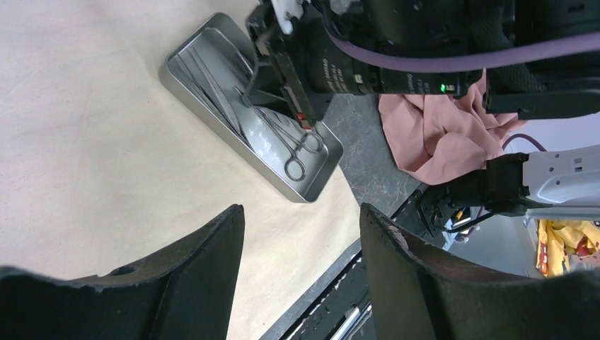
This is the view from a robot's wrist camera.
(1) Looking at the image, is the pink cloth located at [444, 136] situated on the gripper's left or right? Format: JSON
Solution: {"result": "right"}
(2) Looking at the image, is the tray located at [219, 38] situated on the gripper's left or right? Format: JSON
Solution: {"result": "left"}
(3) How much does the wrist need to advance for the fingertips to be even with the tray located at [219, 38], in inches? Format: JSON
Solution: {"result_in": 8.8}
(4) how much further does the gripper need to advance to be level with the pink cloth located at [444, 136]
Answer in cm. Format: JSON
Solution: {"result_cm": 27.0}
